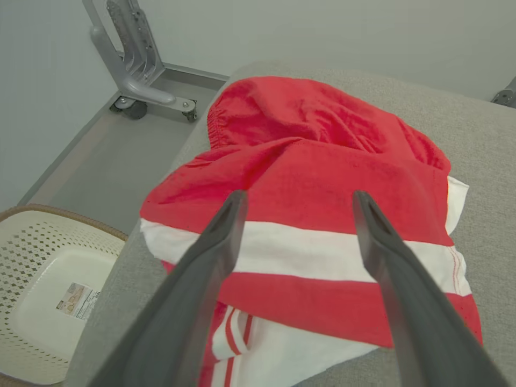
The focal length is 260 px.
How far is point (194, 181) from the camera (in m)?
0.194
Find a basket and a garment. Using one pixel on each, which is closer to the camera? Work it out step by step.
Basket: pixel (25, 286), depth ≈ 49.8 cm
Garment: pixel (307, 145), depth ≈ 19.1 cm
Compare the depths: 19.1 < 49.8
Closer to the camera: garment
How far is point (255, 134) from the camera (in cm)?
27.0
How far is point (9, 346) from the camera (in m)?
0.416
